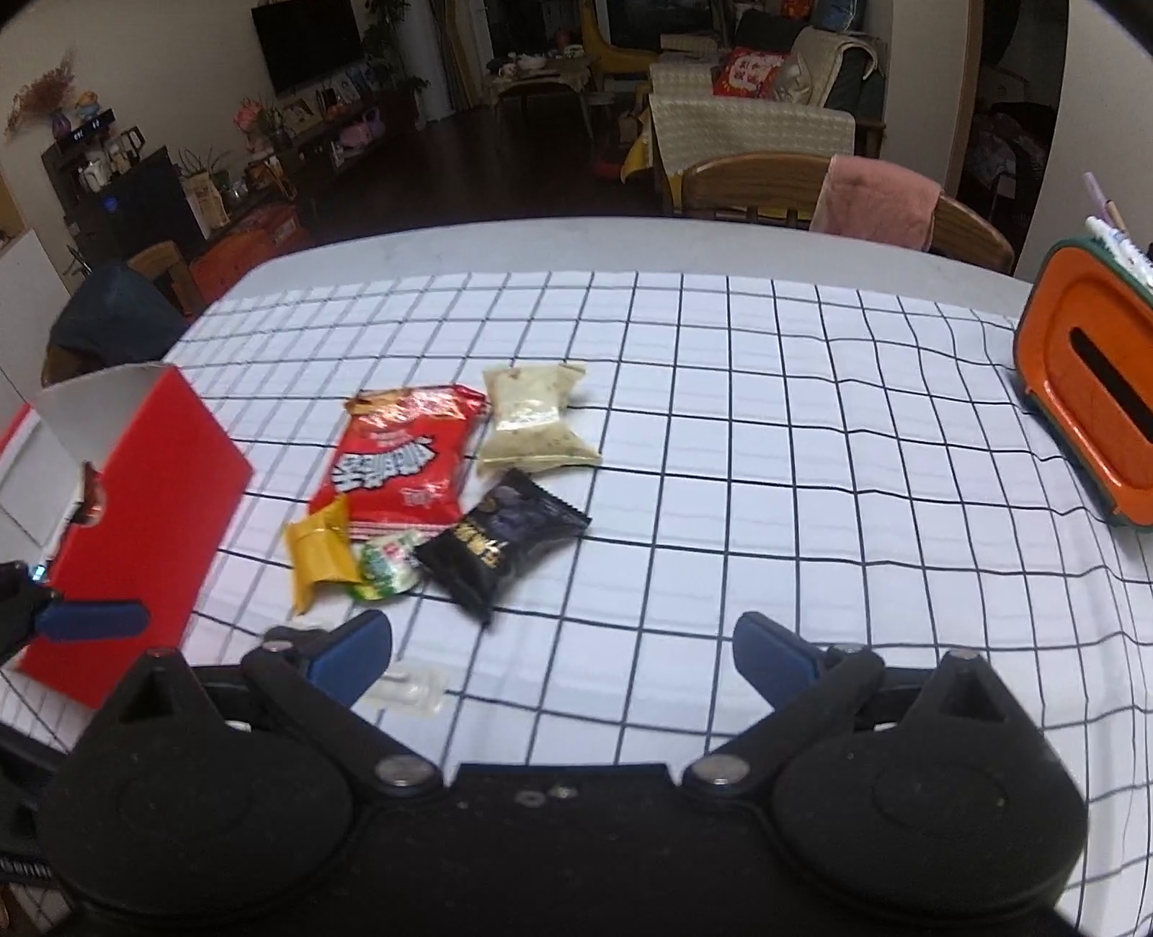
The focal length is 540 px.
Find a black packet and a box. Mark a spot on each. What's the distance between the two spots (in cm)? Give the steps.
Black packet: pixel (518, 518), depth ≈ 26.6 cm
Box: pixel (174, 476), depth ≈ 27.0 cm
Gap across the image ≈ 22.1 cm
Depth gap = 27.0 − 26.6 = 0.4 cm
Straight-line distance = √(gap across the image² + depth gap²) = √(22.1² + 0.4²) = 22.1 cm
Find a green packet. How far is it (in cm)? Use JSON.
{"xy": [390, 571], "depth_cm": 27.1}
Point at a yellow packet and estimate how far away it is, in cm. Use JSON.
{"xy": [318, 545], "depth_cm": 27.4}
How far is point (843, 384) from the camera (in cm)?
33.2
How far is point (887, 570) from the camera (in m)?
0.249
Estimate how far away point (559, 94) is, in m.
3.027
